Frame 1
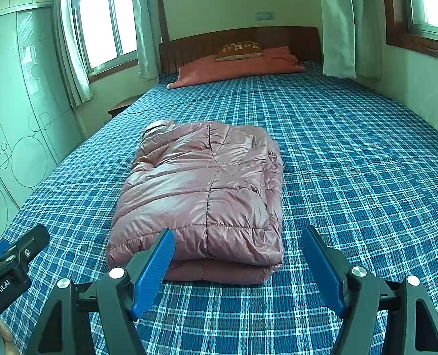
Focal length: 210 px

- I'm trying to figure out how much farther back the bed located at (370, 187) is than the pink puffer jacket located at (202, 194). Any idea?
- about 2.0 in
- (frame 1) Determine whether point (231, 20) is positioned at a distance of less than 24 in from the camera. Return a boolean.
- false
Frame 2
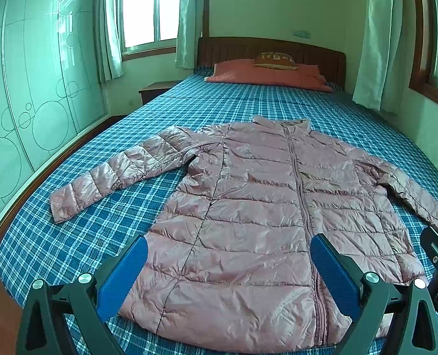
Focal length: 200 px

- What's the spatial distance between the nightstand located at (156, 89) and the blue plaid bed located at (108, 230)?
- about 67.3 in
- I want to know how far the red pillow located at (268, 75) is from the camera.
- about 51.6 in
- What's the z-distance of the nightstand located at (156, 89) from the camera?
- about 66.6 in
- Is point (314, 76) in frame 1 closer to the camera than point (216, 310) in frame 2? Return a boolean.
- false
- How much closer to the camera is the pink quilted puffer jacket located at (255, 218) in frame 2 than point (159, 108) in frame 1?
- 24.0 in
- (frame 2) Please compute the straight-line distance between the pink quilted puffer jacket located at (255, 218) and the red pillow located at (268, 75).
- about 52.2 in
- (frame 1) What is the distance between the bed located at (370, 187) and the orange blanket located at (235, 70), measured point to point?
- about 50.4 in
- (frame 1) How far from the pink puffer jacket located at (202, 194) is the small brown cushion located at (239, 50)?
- about 57.2 in
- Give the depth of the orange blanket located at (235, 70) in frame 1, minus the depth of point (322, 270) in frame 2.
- 48.4 in
